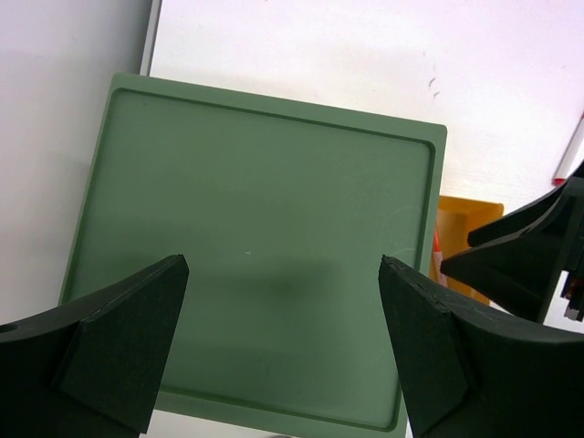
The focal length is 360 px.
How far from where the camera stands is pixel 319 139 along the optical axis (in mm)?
207

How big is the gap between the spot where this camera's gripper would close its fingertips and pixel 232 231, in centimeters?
6.1

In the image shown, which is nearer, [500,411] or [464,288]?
[500,411]

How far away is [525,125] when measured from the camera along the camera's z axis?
1.421 ft

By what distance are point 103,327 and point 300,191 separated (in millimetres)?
134

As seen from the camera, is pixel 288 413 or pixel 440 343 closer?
pixel 440 343

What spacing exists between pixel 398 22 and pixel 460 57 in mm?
89

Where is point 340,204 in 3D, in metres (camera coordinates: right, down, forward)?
(0.026, -0.008, 0.203)

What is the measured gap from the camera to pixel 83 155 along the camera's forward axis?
0.46 meters

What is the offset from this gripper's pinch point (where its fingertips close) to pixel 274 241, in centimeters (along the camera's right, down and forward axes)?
(-0.5, -0.6, 5.2)

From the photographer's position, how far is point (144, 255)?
0.20 metres

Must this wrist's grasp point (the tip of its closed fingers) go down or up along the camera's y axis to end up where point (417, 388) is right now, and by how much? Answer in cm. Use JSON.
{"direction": "down", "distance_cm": 3.1}

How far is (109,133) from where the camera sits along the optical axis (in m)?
0.21

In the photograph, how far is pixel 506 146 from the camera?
0.43 m

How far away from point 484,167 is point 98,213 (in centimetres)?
41.3

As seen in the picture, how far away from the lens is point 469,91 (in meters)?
0.44

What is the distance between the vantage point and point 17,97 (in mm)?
366

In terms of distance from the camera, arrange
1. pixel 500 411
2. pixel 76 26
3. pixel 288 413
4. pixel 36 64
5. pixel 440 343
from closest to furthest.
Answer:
pixel 500 411
pixel 440 343
pixel 288 413
pixel 36 64
pixel 76 26

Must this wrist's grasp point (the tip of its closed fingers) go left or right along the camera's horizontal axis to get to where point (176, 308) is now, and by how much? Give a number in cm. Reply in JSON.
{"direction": "left", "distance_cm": 4.0}

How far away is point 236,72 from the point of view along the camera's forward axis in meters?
0.44

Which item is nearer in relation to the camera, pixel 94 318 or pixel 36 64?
pixel 94 318

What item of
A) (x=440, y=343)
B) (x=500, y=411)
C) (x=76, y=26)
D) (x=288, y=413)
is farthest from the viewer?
(x=76, y=26)

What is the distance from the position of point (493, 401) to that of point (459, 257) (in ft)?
0.74

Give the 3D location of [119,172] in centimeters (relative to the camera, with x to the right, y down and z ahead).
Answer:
(-10.1, -2.7, 20.4)

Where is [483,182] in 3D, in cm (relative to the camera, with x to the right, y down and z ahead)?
(22.5, -4.3, 42.6)

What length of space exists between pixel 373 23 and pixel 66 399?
49.3cm

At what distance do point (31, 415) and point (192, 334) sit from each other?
133mm
